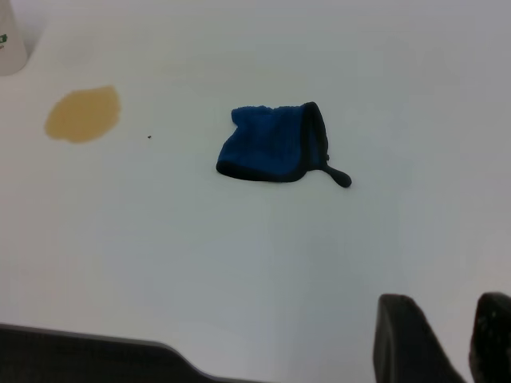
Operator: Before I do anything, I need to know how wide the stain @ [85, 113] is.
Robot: About 9.0 cm
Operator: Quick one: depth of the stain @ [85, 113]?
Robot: About 61.3 cm
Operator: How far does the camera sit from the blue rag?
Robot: About 58.0 cm
